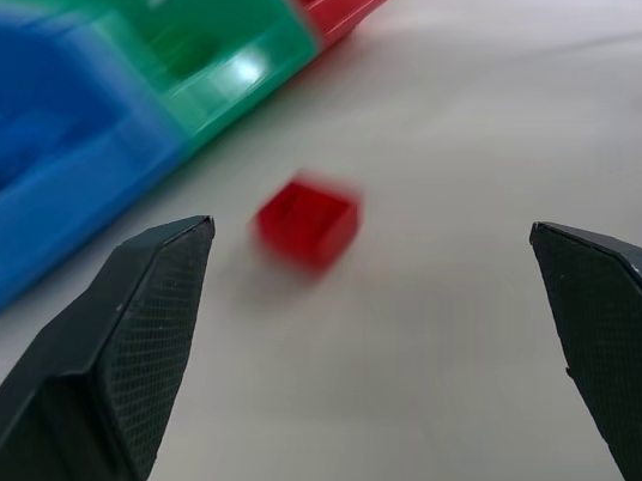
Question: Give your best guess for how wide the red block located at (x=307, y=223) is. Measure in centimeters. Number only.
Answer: 3.4

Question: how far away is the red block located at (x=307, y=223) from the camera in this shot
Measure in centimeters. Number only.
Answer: 17.7

